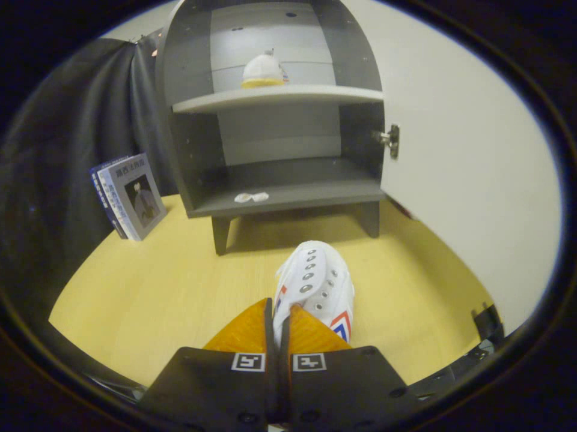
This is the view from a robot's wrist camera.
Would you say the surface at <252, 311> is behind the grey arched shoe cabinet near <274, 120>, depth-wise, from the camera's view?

no

